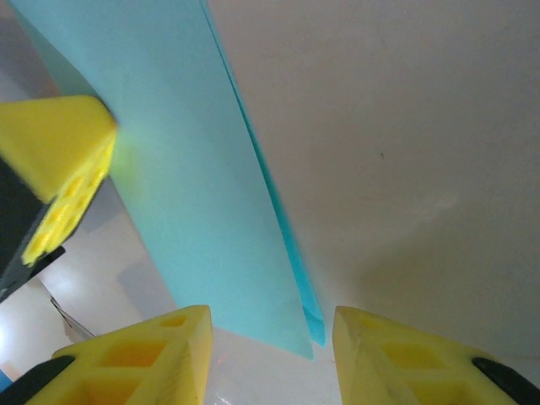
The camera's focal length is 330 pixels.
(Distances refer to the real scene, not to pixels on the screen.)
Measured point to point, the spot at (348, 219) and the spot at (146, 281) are 0.16 m apart.
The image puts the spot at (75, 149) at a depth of 0.11 m.
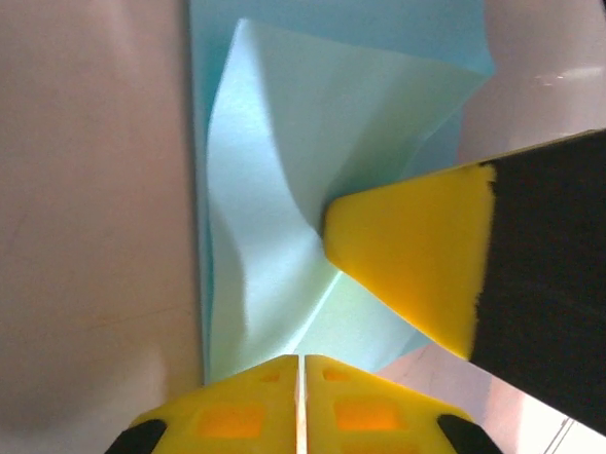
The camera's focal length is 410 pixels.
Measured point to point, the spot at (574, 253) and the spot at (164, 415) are 0.07 m apart.
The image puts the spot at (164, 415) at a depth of 0.06 m.
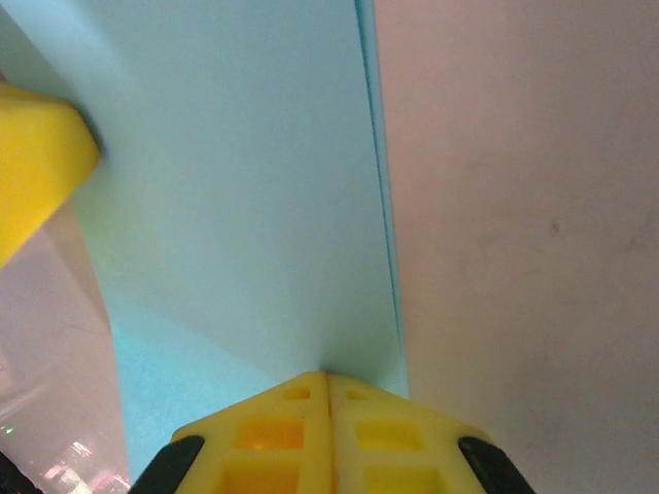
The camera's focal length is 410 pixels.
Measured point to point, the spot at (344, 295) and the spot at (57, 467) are 0.29 m apart.
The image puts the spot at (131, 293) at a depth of 0.12 m.
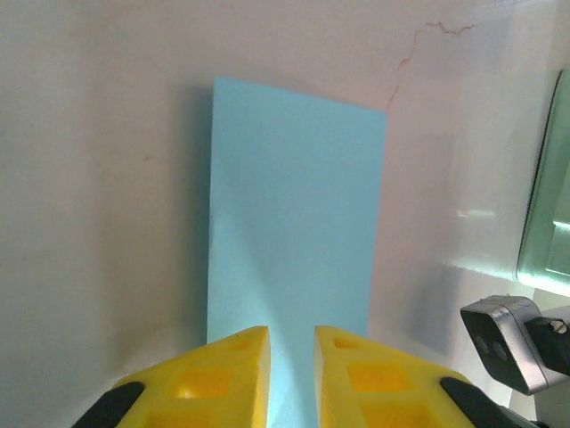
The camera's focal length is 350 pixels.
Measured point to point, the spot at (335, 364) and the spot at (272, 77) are 0.08 m apart.
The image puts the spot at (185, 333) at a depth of 0.10 m.
